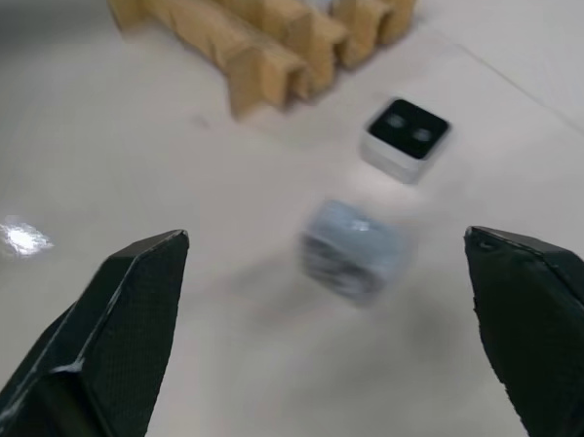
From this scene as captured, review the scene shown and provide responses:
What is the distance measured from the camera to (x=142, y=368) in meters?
0.071

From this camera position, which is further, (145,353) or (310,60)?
(310,60)

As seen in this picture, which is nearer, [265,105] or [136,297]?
[136,297]

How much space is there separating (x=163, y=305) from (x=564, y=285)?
7.7 centimetres

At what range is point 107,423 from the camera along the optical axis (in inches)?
2.37

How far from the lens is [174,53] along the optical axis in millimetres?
304

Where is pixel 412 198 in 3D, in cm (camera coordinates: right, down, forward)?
(7.3, -1.2, 23.2)

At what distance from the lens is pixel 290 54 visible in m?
0.245

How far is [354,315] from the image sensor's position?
0.182 meters

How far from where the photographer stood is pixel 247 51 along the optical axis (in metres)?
0.234

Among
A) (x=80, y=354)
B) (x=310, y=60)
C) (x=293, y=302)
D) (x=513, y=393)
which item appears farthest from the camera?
(x=310, y=60)

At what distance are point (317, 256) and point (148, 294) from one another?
0.113 meters

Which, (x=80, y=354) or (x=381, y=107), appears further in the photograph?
(x=381, y=107)

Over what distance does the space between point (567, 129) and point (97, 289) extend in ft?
1.027

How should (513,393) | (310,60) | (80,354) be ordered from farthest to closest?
(310,60)
(513,393)
(80,354)

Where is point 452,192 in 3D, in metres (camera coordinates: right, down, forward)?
(0.098, -0.016, 0.234)

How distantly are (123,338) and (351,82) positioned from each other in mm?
264

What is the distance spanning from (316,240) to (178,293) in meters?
0.086

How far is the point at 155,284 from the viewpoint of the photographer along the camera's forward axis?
0.079 metres

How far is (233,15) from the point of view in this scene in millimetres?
266

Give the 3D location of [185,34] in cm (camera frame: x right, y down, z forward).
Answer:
(-7.5, -12.9, 26.6)

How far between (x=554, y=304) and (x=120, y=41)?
347 mm

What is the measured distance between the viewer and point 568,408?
0.208ft
